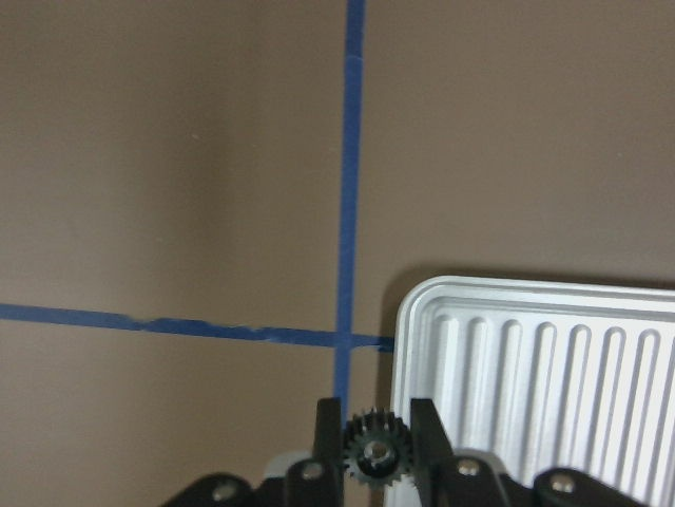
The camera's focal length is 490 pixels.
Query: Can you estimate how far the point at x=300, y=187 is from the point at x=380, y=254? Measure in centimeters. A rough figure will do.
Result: 6
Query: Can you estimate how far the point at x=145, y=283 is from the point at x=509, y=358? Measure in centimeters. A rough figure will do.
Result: 23
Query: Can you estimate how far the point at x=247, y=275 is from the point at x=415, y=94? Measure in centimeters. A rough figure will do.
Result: 14
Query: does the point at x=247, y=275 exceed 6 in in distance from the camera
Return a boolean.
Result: True
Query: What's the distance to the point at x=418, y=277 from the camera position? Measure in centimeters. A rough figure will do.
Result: 29
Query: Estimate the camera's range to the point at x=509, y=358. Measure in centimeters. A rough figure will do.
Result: 29
